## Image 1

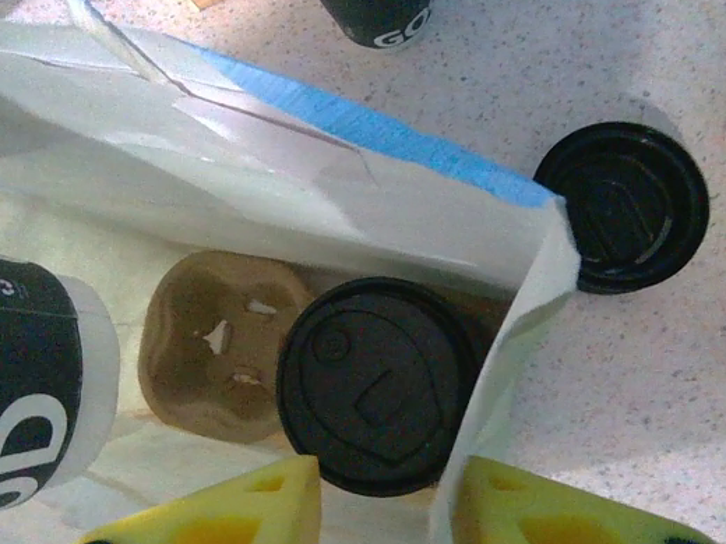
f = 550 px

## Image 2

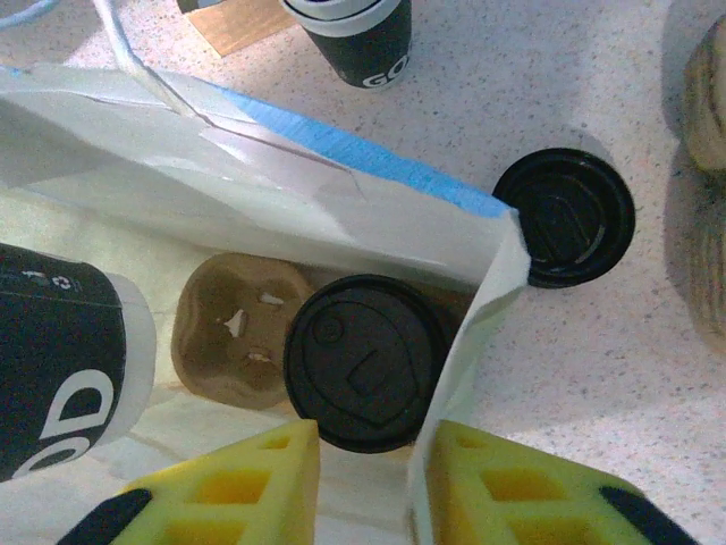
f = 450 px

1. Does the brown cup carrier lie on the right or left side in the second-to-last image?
left
